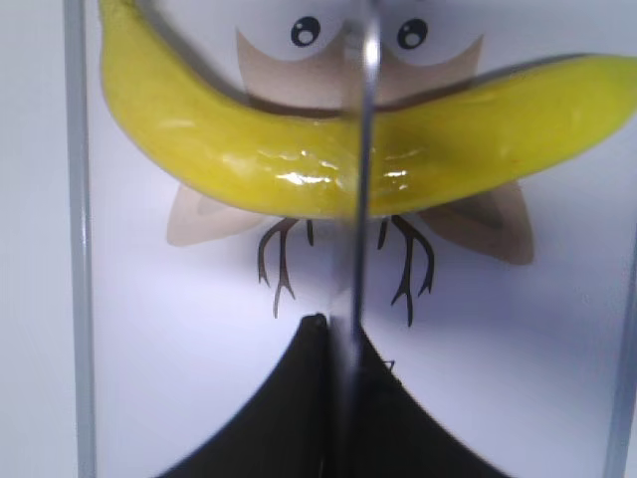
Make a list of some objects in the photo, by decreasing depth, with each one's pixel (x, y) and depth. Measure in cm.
1. white cutting board: [519, 362], 19.4 cm
2. yellow banana: [490, 135], 14.9 cm

